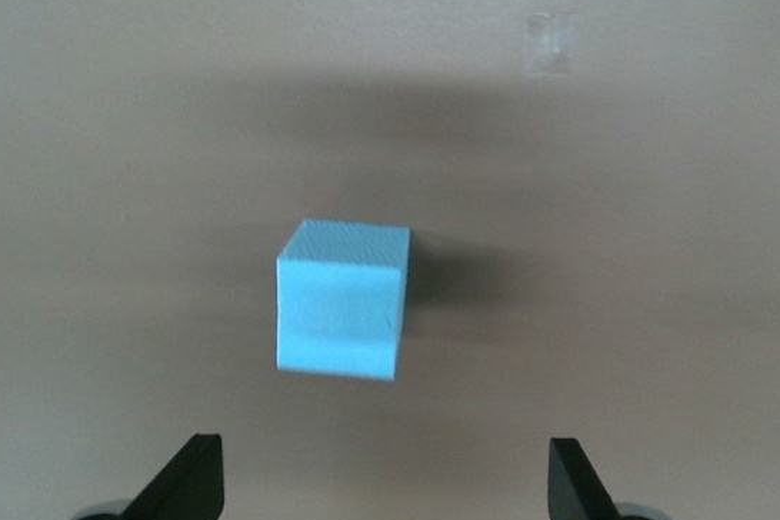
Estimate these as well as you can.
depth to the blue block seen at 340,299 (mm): 275
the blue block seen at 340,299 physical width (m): 0.064
